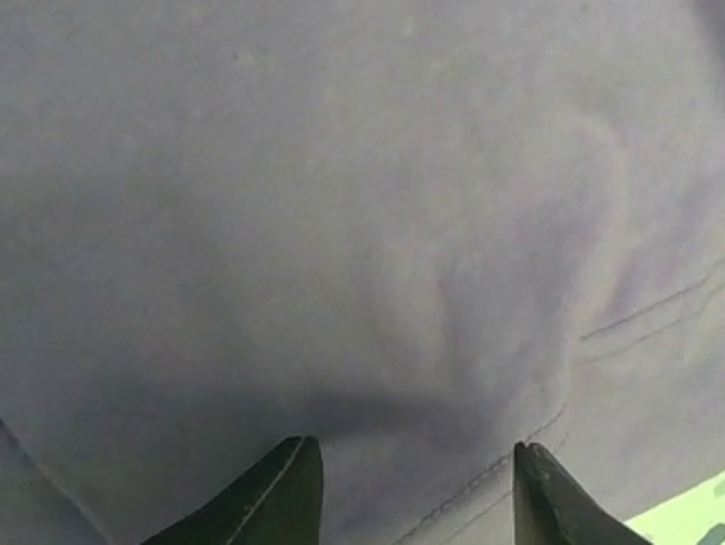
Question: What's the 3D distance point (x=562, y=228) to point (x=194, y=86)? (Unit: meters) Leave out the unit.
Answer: 0.079

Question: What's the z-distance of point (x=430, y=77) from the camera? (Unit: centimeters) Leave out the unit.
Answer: 14.7

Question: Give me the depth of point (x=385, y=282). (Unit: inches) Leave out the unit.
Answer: 6.1

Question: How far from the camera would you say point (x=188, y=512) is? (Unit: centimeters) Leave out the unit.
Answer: 15.1

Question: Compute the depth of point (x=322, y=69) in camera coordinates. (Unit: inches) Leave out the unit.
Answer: 5.4

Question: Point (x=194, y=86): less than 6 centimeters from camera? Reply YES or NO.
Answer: NO.

